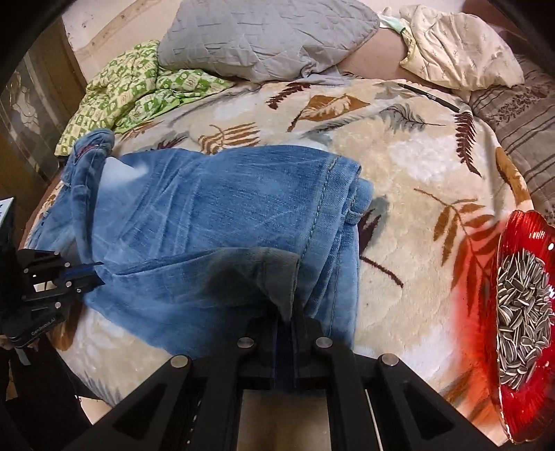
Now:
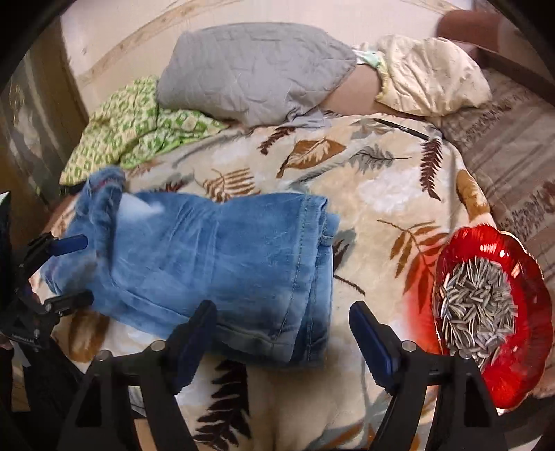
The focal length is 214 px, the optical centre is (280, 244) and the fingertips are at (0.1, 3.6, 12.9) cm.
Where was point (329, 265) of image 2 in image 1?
[354, 250]
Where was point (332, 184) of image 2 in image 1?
[361, 137]
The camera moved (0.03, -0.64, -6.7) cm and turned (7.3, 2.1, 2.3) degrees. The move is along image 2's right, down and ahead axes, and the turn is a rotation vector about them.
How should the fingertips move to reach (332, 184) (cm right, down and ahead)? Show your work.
Same point in image 1: (361, 137)
Lens distortion: too large to triangulate
Depth ≈ 26.6 cm
Right of the camera ≈ 6.8 cm
Down from the camera ≈ -7.9 cm
Offset = (right, down, depth) − fingertips = (6.8, -7.9, 26.6) − (0.1, 3.6, 12.9) = (6.7, -11.5, 13.7) cm
Between the fingers? no
